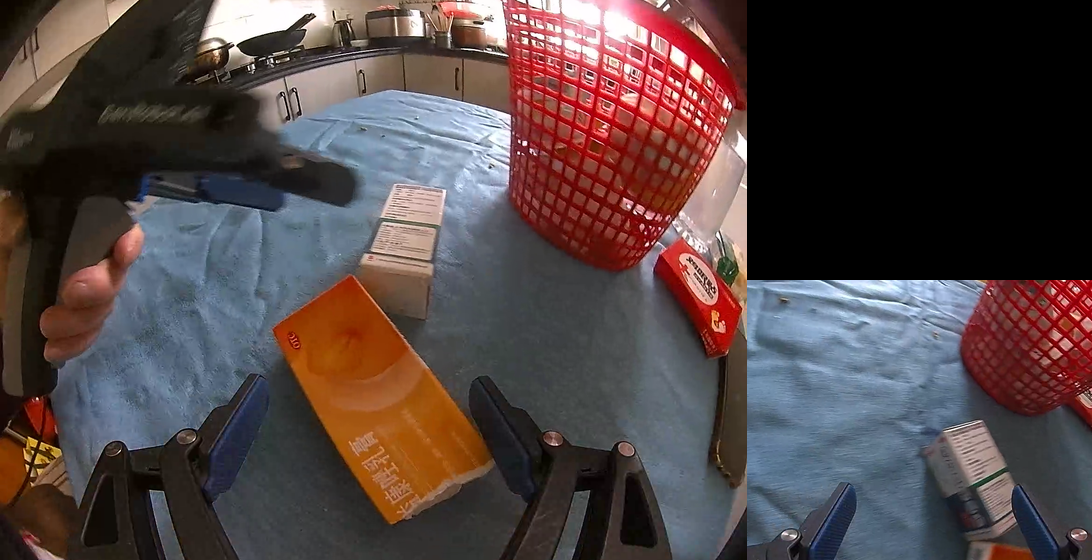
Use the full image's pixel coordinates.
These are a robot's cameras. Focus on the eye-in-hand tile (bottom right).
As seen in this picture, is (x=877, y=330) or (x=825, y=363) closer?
(x=825, y=363)

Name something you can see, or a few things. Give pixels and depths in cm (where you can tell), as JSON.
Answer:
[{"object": "blue-cloth table", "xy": [781, 396], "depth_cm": 15.4}, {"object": "white medicine box", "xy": [971, 470], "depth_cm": 14.4}, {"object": "cloth", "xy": [783, 300], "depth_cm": 20.0}, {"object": "red mesh basket", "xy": [1064, 319]}]

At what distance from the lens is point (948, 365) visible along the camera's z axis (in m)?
0.237

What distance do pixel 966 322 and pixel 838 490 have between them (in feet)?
0.889

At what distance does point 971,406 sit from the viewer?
0.720ft

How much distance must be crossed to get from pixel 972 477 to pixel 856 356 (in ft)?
0.456

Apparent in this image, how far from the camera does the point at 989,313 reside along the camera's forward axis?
19.4cm

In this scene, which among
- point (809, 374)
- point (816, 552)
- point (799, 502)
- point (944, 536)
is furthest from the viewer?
point (809, 374)

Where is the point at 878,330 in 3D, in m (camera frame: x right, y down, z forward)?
(-0.042, -0.090, 0.226)

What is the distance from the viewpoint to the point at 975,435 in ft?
0.519

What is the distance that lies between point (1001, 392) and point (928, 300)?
16.5 cm

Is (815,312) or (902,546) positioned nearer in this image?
(902,546)

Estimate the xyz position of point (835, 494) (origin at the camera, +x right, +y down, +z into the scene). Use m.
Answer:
(-0.039, 0.034, 0.102)

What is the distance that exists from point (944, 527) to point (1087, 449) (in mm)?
248

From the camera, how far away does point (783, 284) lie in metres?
0.212

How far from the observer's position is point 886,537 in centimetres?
13.5

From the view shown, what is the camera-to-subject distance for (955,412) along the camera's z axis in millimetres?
208

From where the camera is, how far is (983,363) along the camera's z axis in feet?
0.724
